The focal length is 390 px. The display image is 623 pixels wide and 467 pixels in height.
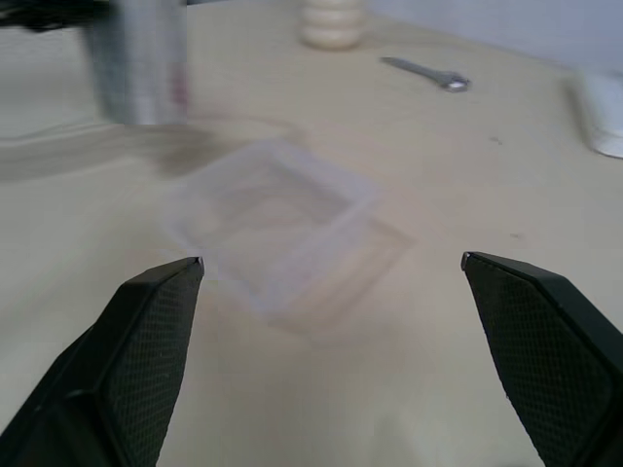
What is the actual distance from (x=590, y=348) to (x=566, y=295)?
0.49 inches

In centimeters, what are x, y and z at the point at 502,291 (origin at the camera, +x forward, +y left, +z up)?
(8.5, -4.4, -1.3)

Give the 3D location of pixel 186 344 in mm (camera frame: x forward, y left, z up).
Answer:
(89, 28, -26)

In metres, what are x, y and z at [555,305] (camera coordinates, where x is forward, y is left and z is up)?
(0.069, -0.045, -0.013)

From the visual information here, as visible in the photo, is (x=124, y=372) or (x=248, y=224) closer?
(x=124, y=372)

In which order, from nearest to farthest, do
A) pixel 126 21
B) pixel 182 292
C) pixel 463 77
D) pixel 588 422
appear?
pixel 588 422
pixel 182 292
pixel 126 21
pixel 463 77

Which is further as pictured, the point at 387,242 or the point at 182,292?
the point at 387,242

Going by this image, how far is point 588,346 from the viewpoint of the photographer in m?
0.061

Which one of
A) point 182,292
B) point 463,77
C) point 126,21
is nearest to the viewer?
point 182,292

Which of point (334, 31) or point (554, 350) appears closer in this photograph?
point (554, 350)

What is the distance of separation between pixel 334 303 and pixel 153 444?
0.151 m

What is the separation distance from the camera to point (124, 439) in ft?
0.199

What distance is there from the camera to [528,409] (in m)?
0.074

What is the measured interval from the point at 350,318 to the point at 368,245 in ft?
0.201

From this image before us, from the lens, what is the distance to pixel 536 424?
7.2 centimetres

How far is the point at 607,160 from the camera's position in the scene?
13.51 inches

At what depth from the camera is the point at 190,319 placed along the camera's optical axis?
0.093 m

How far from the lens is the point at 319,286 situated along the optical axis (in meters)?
0.224

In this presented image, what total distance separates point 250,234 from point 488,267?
0.179 m

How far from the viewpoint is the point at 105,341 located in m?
0.062

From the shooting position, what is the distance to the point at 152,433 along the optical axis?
0.069m

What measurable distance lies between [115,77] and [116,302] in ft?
0.647

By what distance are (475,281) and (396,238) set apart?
16.0 centimetres
